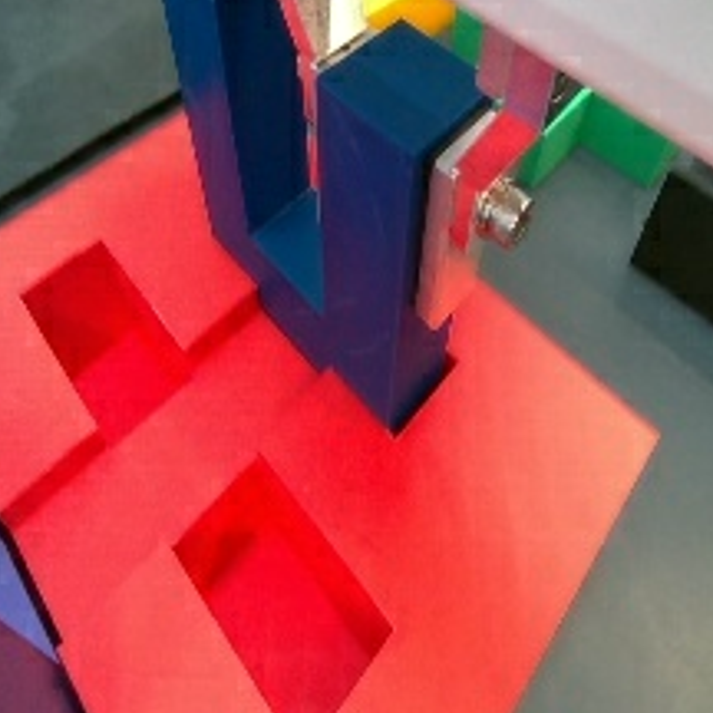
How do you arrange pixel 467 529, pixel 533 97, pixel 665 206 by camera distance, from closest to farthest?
pixel 533 97, pixel 467 529, pixel 665 206

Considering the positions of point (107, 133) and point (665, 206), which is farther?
point (107, 133)

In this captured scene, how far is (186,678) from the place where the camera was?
0.136 metres

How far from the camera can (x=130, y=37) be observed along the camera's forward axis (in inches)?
12.89

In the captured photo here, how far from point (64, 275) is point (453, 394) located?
15.8 cm

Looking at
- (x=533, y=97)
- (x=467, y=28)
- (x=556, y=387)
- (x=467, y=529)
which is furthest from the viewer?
(x=467, y=28)

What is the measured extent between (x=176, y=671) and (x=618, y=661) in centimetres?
15.5

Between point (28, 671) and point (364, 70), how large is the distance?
0.133m

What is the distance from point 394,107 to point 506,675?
113 millimetres

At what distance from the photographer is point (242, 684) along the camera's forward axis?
135 mm

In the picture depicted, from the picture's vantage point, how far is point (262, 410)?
18.6 cm

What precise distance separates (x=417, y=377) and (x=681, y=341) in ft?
0.552

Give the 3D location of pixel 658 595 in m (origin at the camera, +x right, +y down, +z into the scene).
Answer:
(0.118, 0.070, 0.200)

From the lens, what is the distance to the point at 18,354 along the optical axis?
184 mm

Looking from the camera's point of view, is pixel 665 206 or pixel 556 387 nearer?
pixel 556 387

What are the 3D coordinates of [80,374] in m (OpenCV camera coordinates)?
(-0.125, 0.006, 0.234)

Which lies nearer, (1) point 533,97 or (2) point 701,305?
(1) point 533,97

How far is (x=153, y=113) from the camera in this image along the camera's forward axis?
0.341 meters

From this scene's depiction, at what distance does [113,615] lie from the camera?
0.469 ft

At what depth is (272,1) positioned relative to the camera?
0.511 feet

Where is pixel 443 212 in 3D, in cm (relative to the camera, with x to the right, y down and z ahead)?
(2.0, -2.5, 12.0)

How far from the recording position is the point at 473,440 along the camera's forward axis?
0.559 ft

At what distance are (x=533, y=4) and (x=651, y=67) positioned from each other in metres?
0.016
